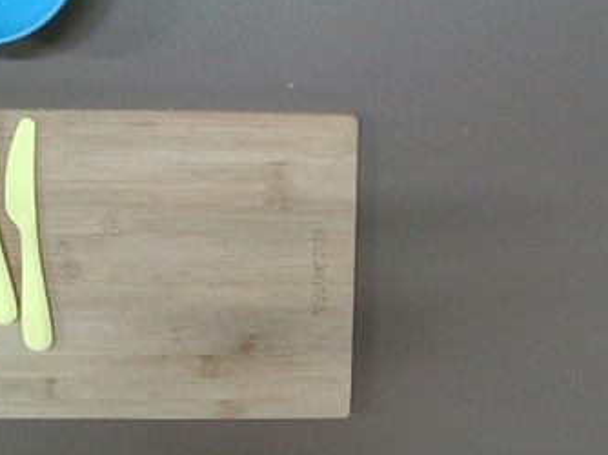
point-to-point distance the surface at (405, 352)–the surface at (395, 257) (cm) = 8
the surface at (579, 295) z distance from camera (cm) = 55
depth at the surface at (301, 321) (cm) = 54
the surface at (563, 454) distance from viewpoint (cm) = 58
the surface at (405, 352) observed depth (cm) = 56
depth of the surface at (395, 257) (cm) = 54
